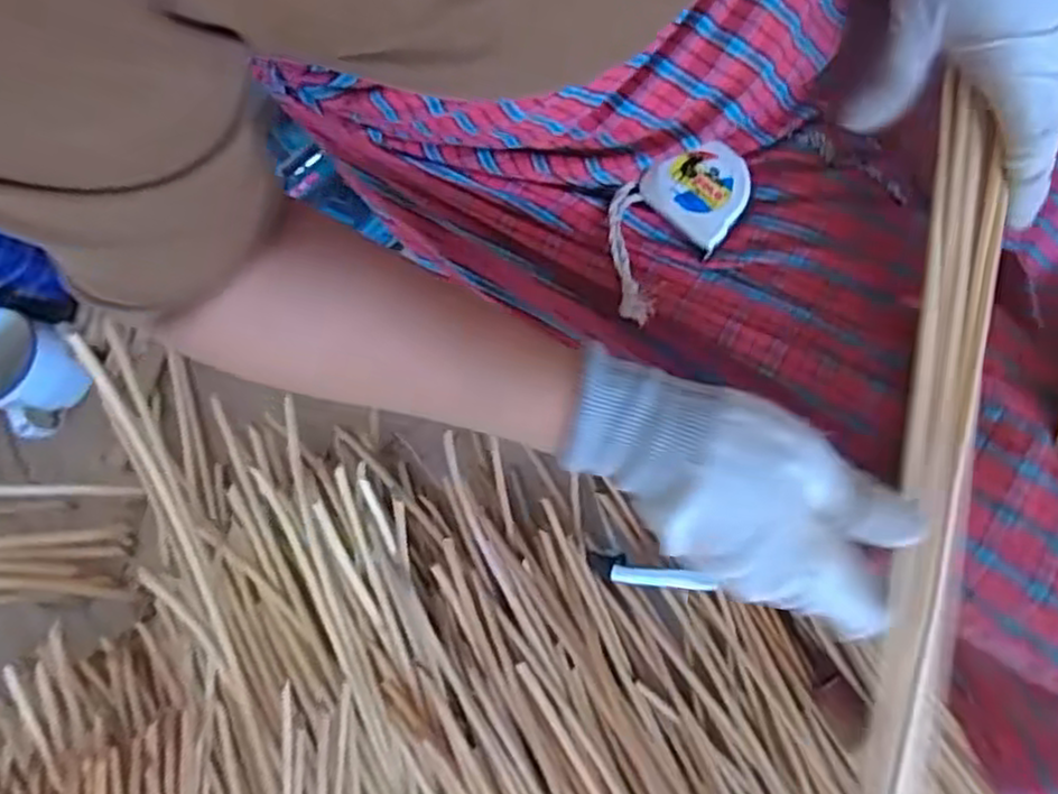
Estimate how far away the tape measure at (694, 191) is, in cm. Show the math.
Endpoints: (655, 162), (732, 228)
Actual size ≈ 5.3 cm
Size in the image = sqrt((732 - 655)^2 + (228 - 162)^2) = 101 px
Focal length ≈ 820 px
Depth = focal length * actual size / size in the image = 820 * 5.3 / 101 = 43.0 cm
